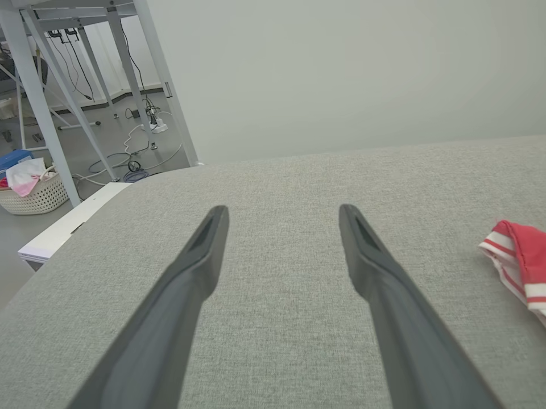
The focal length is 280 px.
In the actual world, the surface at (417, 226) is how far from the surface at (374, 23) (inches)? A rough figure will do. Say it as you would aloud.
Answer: Eighteen inches
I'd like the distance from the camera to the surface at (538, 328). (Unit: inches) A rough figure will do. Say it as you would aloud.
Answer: Seven inches
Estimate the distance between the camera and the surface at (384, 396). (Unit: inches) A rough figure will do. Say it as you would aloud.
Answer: Seven inches
